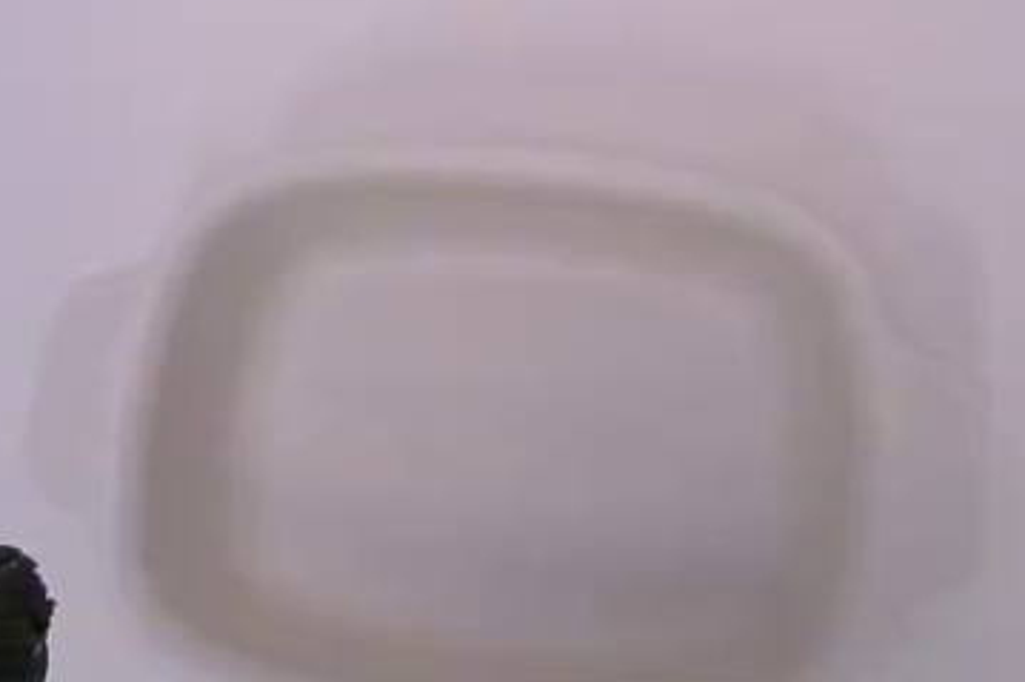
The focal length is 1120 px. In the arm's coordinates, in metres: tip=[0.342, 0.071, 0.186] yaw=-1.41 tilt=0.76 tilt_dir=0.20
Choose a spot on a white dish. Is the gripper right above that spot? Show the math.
White dish: at (515, 412)
Going straight down, the gripper lands at: (612, 567)
Offset right in the picture ~ -0.027 m
Offset up in the picture ~ 0.042 m
Picture right, in the arm's axes = (cos(yaw), sin(yaw)) = (cos(-1.41), sin(-1.41)) = (0.160, -0.987)
Picture up, in the arm's axes = (-sin(yaw), cos(yaw)) = (0.987, 0.160)
Move = offset right * picture right + offset up * picture up = -0.027 * (0.160, -0.987) + 0.042 * (0.987, 0.160) = (0.037, 0.033) m
Target = tip + move = (0.342, 0.071) + (0.037, 0.033) = (0.379, 0.104) m
Distance to move = sqrt(0.037**2 + 0.033**2) = 0.050 m
Lined up (within 0.02 m)? 0.050 >= 0.02, so no
